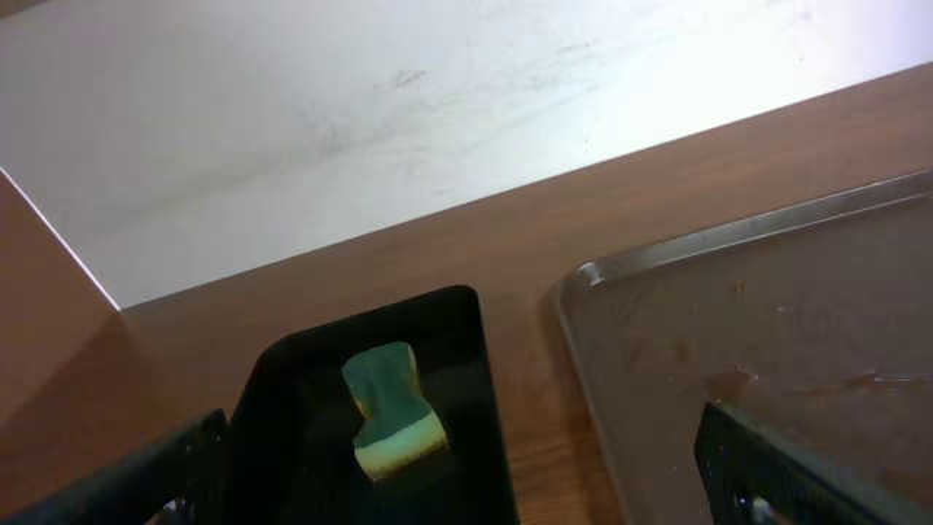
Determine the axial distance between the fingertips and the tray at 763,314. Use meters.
0.188 m
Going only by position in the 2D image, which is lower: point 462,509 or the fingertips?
point 462,509
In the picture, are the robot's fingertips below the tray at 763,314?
yes
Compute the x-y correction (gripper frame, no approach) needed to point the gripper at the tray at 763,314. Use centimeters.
right by 19.1 cm, down by 9.1 cm
